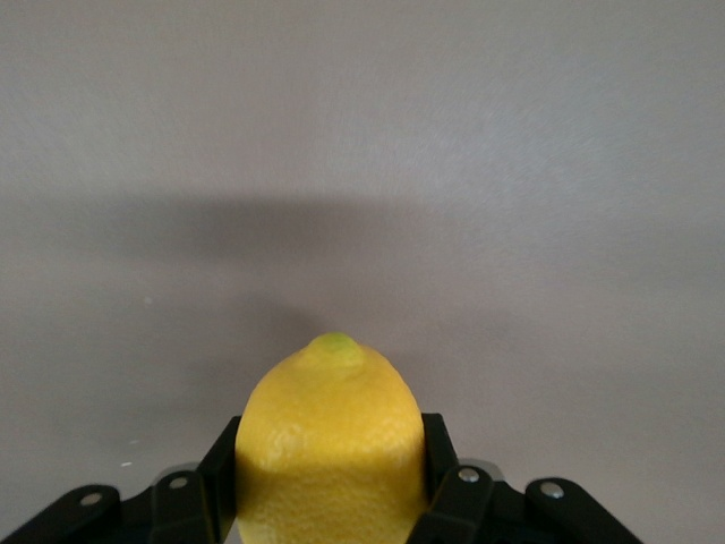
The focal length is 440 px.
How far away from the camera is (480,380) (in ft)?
0.74

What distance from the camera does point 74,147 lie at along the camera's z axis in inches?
8.27

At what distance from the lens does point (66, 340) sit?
0.23 metres

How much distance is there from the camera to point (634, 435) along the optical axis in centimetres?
22.7

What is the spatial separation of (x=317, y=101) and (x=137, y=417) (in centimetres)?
19.1

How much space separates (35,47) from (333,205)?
0.512ft

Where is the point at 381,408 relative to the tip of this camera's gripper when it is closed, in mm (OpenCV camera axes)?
(16, -18, -28)

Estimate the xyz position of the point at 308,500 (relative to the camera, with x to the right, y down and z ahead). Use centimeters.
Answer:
(-1.6, 6.4, 12.3)

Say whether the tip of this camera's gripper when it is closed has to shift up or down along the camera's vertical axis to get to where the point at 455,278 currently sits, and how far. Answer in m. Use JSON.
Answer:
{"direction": "up", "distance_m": 0.058}

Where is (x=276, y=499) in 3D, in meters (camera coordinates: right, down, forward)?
(-0.025, 0.065, 0.125)

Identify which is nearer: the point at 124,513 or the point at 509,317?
the point at 124,513

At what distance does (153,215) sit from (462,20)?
0.561 feet

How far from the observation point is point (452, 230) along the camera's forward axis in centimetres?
21.1

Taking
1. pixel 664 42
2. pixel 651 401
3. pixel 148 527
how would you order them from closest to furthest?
1. pixel 148 527
2. pixel 664 42
3. pixel 651 401

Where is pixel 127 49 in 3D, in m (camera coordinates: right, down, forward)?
(-0.110, -0.104, 0.201)

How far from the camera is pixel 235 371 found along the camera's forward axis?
22.9 cm

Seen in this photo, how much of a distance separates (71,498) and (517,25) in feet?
0.76

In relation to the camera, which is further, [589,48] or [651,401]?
[651,401]

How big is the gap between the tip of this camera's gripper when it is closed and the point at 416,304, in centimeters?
7.9

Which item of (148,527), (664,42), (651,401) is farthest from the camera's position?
(651,401)

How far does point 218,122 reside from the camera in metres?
0.20

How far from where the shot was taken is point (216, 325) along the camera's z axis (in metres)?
0.23

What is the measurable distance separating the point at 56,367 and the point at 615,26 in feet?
1.05

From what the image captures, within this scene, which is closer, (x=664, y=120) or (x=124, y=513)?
(x=124, y=513)

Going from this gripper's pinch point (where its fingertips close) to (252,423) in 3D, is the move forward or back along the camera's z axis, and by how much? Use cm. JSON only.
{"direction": "back", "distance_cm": 2.7}

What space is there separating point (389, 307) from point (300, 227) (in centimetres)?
5.9

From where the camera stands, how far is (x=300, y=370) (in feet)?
0.48
